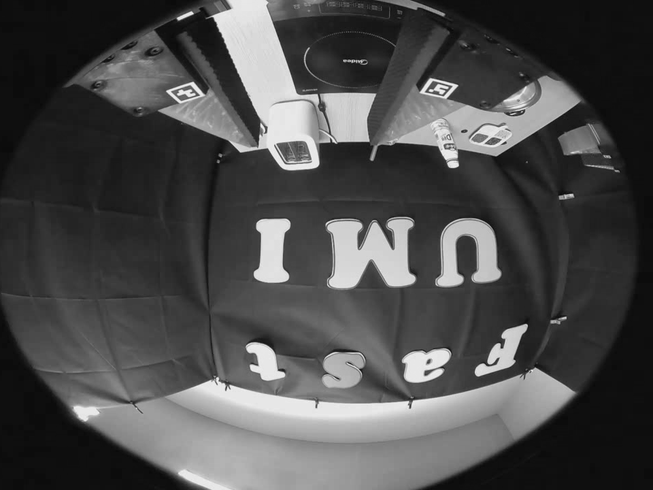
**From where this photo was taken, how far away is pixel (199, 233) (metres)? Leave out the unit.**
0.981

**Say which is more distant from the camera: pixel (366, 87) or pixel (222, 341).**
pixel (222, 341)

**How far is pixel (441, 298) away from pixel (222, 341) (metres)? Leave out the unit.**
1.181

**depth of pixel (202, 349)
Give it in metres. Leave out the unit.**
0.982

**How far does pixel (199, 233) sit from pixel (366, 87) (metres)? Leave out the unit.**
1.028

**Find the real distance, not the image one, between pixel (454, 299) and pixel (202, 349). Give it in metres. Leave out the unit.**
1.369

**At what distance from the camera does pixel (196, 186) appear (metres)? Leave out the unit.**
0.925

